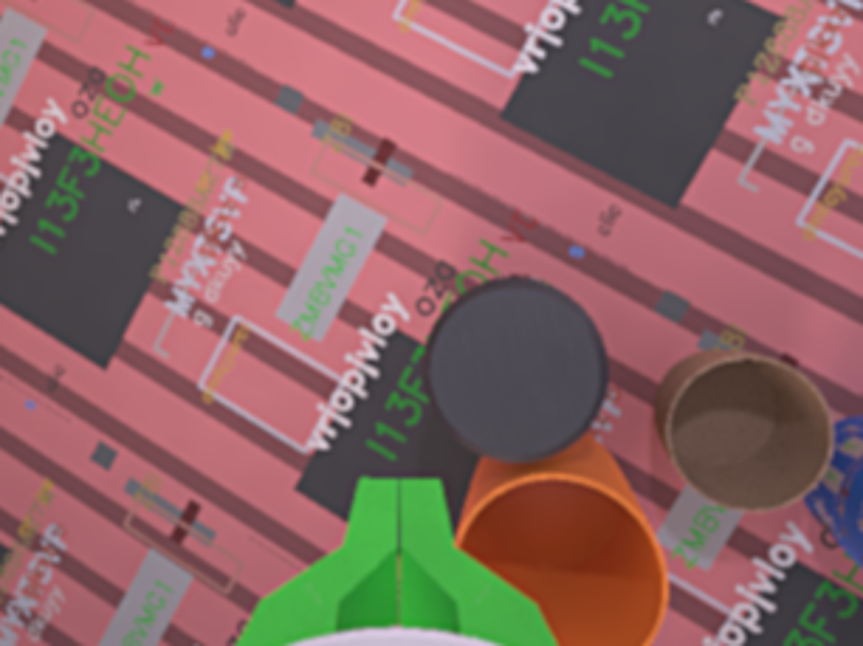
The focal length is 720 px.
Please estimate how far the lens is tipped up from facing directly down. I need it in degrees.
~9°

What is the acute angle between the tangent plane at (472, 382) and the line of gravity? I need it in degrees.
~90°

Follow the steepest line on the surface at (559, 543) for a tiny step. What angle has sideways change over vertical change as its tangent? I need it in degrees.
~90°

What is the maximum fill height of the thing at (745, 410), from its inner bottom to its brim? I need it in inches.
~2.2 inches

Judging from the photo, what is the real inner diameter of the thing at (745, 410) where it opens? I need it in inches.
~2.6 inches

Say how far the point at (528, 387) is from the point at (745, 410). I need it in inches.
~6.0 inches

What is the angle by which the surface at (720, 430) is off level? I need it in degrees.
~0°

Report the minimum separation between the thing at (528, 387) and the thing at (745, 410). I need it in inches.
~1.4 inches

